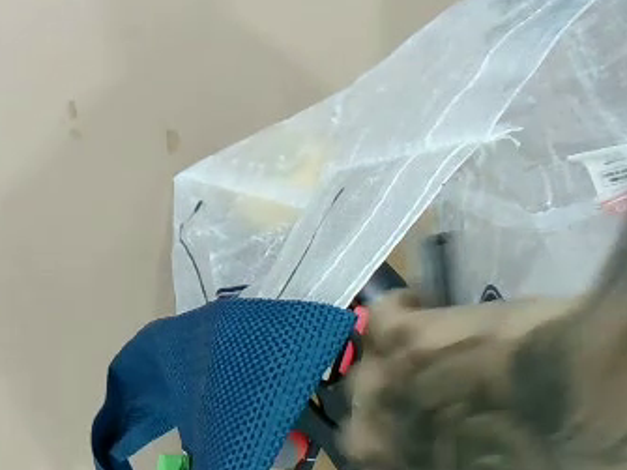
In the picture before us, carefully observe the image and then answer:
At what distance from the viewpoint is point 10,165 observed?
35.5 cm

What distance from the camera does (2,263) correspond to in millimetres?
352

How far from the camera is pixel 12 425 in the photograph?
0.352 m

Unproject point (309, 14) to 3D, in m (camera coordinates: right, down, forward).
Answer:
(0.001, -0.144, 0.430)

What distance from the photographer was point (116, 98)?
1.249 feet

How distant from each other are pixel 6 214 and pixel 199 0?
17.5 cm

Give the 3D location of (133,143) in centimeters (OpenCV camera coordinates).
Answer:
(-10.3, -5.5, 38.4)

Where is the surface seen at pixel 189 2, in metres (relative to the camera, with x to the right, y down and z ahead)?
(-0.072, -0.144, 0.399)

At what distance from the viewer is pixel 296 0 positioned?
1.401ft

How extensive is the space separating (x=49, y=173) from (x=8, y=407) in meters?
0.138

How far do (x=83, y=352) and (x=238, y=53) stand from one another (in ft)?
0.673

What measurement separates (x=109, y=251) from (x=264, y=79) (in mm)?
144

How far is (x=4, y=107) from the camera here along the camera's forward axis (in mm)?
354

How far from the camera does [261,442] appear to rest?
0.120 meters

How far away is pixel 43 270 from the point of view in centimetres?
36.2

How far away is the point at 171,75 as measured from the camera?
394 millimetres

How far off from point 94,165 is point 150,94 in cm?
5.4

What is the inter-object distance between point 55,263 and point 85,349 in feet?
0.174
